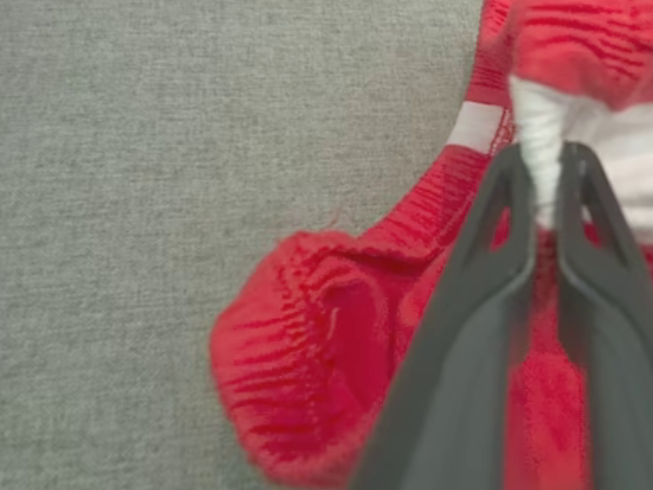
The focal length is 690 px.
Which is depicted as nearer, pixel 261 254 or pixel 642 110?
pixel 642 110

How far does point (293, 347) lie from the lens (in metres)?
0.13

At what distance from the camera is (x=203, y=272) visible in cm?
18.0

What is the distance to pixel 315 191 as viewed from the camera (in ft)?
0.63

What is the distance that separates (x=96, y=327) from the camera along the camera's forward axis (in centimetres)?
17.3

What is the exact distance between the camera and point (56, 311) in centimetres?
17.5

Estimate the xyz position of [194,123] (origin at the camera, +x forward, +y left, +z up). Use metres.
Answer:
(0.202, 0.035, 0.034)

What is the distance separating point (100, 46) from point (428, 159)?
101mm

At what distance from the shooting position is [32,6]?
0.735 ft

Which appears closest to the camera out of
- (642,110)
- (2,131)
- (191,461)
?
(642,110)

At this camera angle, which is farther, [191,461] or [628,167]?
[191,461]

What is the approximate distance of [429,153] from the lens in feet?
0.66

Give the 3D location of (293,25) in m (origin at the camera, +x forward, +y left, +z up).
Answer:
(0.224, 0.011, 0.071)

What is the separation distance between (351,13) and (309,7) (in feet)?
0.04

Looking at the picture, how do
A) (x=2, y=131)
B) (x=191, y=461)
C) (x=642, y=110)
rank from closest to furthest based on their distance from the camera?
1. (x=642, y=110)
2. (x=191, y=461)
3. (x=2, y=131)

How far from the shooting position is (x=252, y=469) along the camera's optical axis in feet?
0.53

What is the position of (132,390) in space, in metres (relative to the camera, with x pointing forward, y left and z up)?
(0.167, 0.039, -0.030)

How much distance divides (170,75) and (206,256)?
0.06 m

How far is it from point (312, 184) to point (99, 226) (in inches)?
2.01

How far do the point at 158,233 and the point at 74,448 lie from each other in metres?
0.05

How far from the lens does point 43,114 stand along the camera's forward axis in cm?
20.2

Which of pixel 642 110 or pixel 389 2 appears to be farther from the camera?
pixel 389 2

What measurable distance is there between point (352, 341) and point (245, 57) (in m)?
0.11
